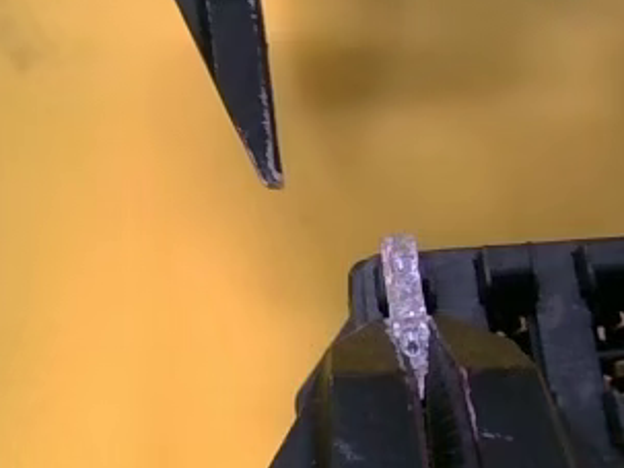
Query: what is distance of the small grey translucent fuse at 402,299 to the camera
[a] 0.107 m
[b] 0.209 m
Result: [a]
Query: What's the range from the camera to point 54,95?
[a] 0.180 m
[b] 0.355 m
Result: [a]
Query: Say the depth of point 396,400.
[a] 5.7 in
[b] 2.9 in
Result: [b]
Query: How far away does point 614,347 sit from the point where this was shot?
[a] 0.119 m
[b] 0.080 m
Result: [a]
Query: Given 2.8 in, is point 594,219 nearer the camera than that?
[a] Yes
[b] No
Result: [b]
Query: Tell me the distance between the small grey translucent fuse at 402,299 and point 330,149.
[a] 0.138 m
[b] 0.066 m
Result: [b]
